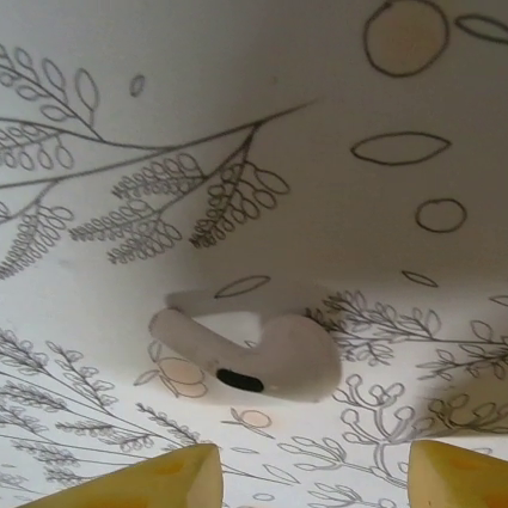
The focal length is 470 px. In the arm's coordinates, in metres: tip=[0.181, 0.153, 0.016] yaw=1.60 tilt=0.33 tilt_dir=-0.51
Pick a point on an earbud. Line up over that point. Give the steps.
Earbud: pixel (312, 372)
Spot straight below the gripper: (321, 423)
Gap right in the picture ≈ -0.001 m
Gap up in the picture ≈ 0.023 m
Picture right, in the arm's axes = (cos(yaw), sin(yaw)) = (cos(1.60), sin(1.60)) = (-0.029, 1.000)
Picture up, in the arm's axes = (-sin(yaw), cos(yaw)) = (-1.000, -0.029)
Move = gap right · picture right + gap up · picture up = -0.001 · (-0.029, 1.000) + 0.023 · (-1.000, -0.029) = (-0.023, -0.002) m
Goal = tip + move = (0.181, 0.153) + (-0.023, -0.002) = (0.158, 0.151) m
Distance to move = √((-0.023)² + (-0.002)²) = 0.023 m
Lined up to begin with (within 0.02 m)? 0.023 ≥ 0.02, so no
